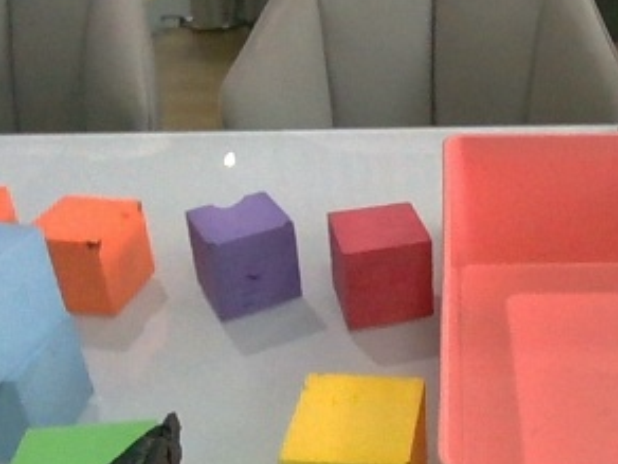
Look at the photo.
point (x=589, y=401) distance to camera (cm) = 47.8
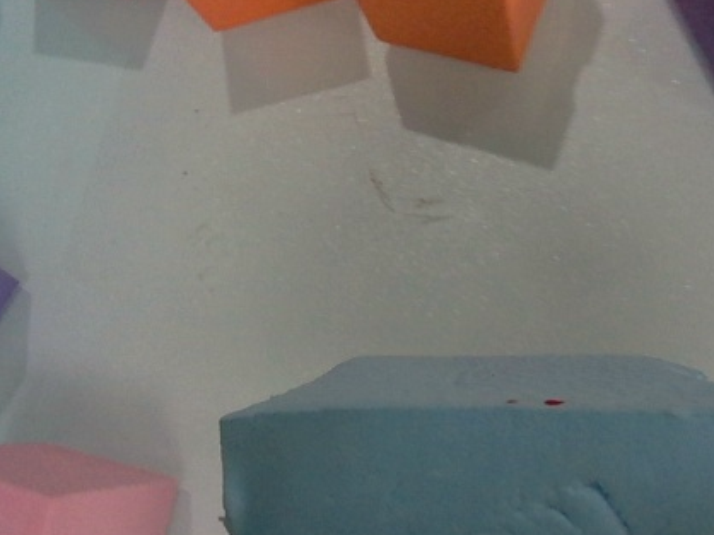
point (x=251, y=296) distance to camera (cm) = 26.5
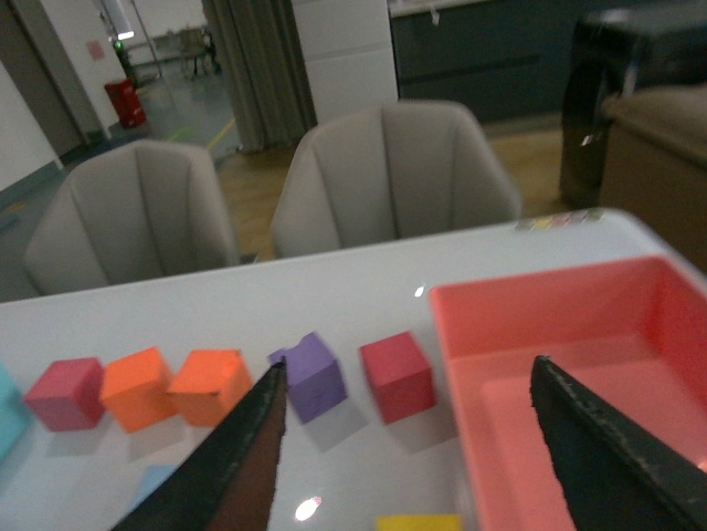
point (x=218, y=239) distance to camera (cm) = 87.8
